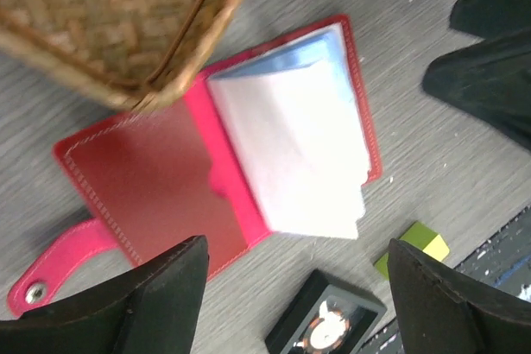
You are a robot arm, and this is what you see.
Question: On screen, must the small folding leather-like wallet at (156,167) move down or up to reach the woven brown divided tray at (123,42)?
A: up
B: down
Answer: A

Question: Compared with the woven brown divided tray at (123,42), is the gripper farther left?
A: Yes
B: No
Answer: B

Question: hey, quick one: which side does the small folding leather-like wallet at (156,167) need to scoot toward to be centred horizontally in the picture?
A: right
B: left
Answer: A

